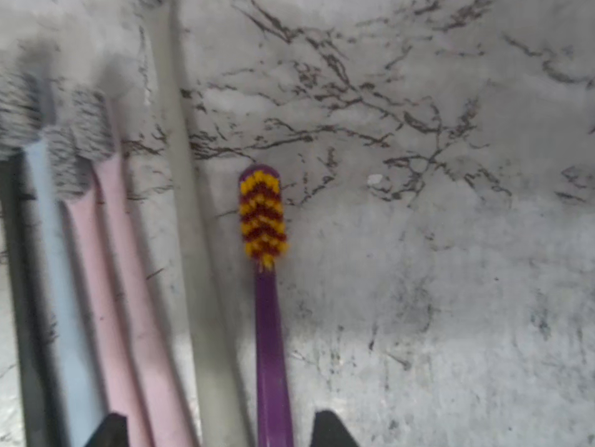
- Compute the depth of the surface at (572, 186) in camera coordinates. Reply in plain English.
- The distance from the camera to the surface at (572, 186) comes out to 14.7 centimeters.
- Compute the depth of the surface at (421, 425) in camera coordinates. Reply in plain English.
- The distance from the camera to the surface at (421, 425) comes out to 14.8 centimeters.
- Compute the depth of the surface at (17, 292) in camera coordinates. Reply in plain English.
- The distance from the camera to the surface at (17, 292) comes out to 12.2 centimeters.
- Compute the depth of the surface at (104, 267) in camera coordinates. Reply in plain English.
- The distance from the camera to the surface at (104, 267) comes out to 12.7 centimeters.
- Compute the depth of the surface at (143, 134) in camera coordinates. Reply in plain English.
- The distance from the camera to the surface at (143, 134) comes out to 12.6 centimeters.
